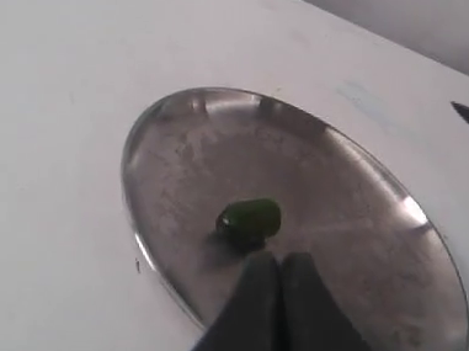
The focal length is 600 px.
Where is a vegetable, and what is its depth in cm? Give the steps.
Location: (250, 219)
Opposite edges: (246, 201), (251, 248)
Size in the image = √((251 − 246)² + (248 − 201)²) = 47 px
Actual size ≈ 3.0 cm
Depth = focal length × actual size / size in the image = 600 × 3.0 / 47 = 38.3 cm
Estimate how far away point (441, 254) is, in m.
0.46
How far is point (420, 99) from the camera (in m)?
0.71
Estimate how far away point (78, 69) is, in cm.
41.1
